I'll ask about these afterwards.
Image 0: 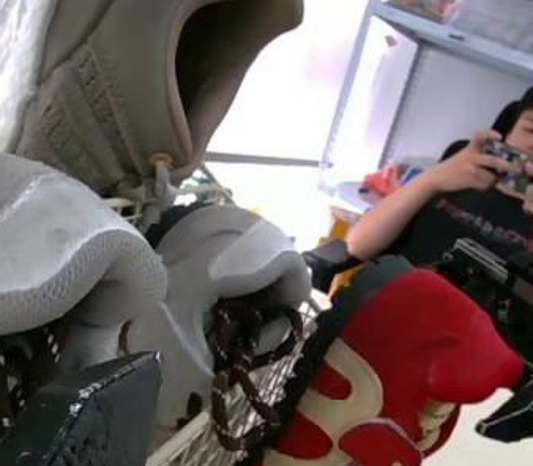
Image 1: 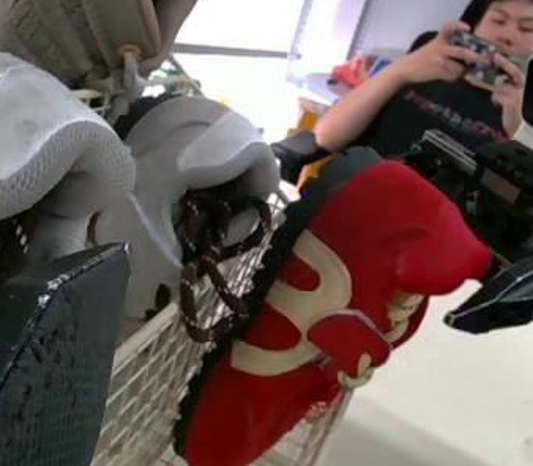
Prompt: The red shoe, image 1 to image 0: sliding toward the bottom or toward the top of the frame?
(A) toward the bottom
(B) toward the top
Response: (A) toward the bottom

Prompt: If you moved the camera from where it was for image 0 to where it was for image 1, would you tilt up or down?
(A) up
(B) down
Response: (B) down

